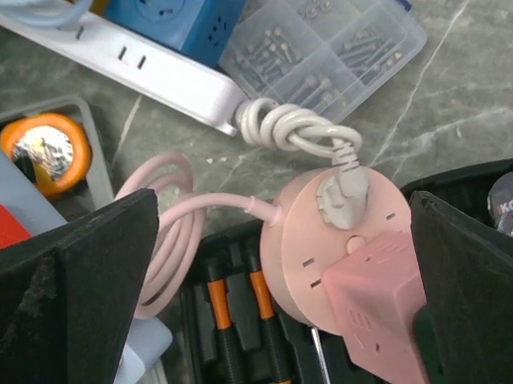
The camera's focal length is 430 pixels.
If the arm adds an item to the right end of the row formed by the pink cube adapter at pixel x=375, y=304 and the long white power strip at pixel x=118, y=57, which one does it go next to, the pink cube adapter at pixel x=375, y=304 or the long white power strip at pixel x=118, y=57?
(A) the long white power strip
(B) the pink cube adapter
B

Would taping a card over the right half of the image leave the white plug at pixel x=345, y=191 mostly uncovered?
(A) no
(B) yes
A

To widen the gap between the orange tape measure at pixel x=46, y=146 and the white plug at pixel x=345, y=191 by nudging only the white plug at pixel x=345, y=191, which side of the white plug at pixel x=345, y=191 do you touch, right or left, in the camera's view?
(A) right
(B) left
B

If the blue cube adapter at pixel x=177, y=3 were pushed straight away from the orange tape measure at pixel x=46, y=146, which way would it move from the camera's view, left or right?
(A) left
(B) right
B

